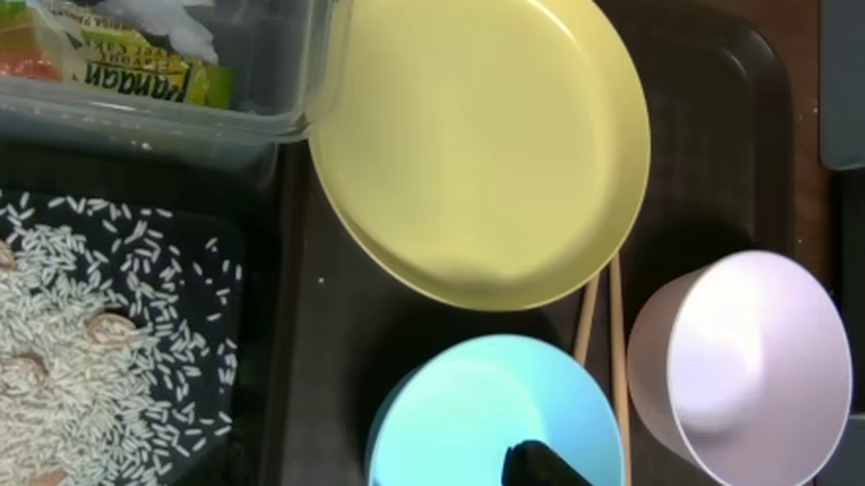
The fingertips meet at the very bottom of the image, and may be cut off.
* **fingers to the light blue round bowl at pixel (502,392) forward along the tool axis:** 18.4 centimetres
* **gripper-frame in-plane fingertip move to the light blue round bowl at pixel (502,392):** right by 6.4 centimetres and down by 13.2 centimetres
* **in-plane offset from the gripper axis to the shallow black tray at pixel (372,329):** left by 0.1 centimetres and down by 9.6 centimetres
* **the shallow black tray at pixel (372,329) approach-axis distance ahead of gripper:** 18.5 centimetres
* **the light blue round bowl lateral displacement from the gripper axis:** right by 6.4 centimetres
